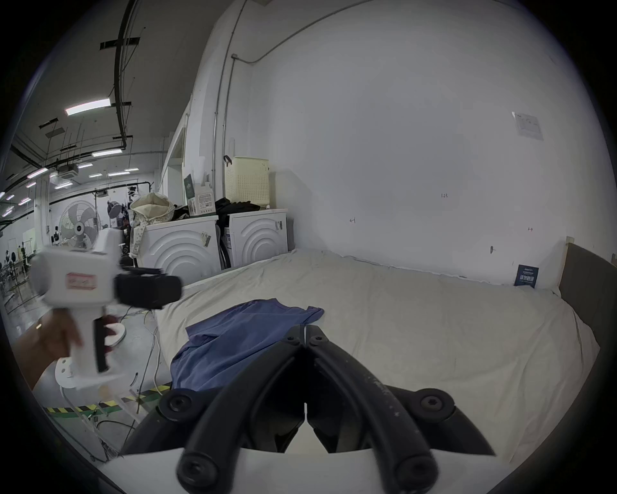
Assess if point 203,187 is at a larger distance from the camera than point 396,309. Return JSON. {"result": true}
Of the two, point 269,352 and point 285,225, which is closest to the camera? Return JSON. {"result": "point 269,352"}
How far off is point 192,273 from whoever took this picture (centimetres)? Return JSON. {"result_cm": 102.0}
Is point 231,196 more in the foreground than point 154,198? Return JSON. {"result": false}
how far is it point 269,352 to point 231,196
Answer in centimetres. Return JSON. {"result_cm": 168.5}
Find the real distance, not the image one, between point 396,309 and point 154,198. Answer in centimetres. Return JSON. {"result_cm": 142.9}
